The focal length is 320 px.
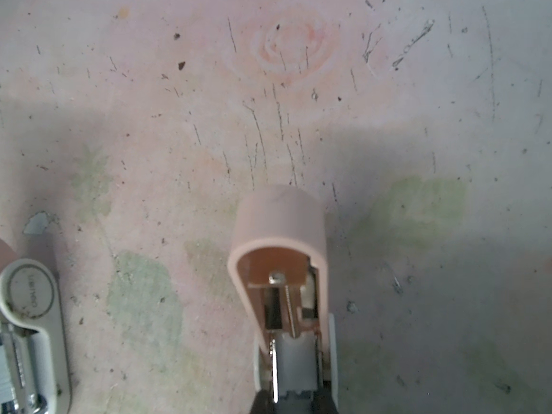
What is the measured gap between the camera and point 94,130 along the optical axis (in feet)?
0.519

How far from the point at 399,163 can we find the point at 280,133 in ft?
0.171

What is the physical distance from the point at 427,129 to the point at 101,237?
150 millimetres

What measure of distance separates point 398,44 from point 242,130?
79 millimetres

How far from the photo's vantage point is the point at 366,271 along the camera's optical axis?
127 millimetres

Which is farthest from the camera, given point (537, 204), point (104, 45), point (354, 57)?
point (104, 45)

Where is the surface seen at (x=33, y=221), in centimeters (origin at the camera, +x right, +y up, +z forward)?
(-11.2, -0.7, 15.3)

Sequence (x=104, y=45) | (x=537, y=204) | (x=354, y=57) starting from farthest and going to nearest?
1. (x=104, y=45)
2. (x=354, y=57)
3. (x=537, y=204)

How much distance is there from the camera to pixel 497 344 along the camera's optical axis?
11.5 cm

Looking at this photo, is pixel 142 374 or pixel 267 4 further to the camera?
pixel 267 4

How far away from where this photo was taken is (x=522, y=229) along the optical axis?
122 millimetres

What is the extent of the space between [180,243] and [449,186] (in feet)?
0.377

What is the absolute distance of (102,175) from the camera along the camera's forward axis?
0.153 metres

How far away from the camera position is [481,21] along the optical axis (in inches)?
5.58

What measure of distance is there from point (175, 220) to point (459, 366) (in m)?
0.127

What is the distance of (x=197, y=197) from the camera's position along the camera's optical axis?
144 mm

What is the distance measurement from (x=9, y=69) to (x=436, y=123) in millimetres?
210

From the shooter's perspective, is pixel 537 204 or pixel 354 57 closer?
pixel 537 204

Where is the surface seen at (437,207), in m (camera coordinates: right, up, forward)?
(0.066, 0.000, 0.128)

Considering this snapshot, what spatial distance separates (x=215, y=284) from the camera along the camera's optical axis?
13.4cm

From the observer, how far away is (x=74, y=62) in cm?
16.8

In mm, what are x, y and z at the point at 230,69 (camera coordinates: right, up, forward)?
(-21, 60, 154)
